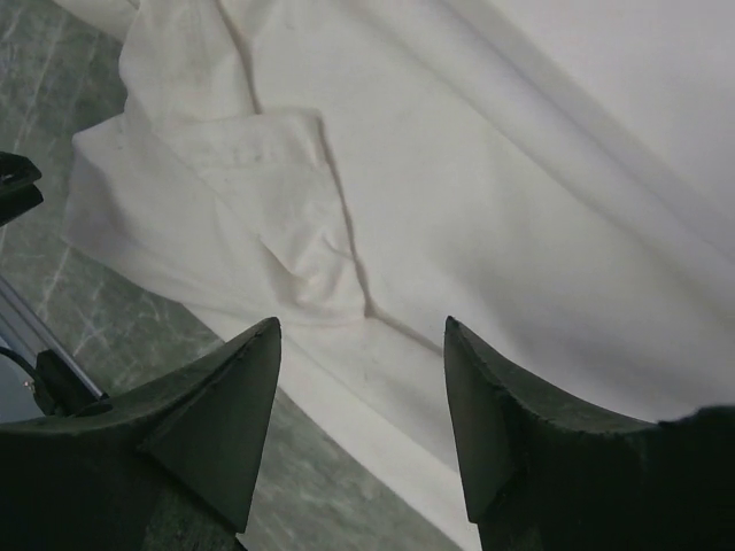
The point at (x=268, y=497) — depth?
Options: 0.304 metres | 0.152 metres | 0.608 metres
0.304 metres
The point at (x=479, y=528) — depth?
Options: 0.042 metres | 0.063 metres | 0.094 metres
0.094 metres
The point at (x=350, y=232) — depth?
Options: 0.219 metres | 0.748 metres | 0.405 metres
0.219 metres
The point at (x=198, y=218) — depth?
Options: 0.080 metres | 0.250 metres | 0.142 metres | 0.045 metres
0.250 metres
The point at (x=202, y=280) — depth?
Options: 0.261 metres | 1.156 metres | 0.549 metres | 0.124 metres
0.261 metres
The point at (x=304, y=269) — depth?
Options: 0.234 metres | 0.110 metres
0.234 metres
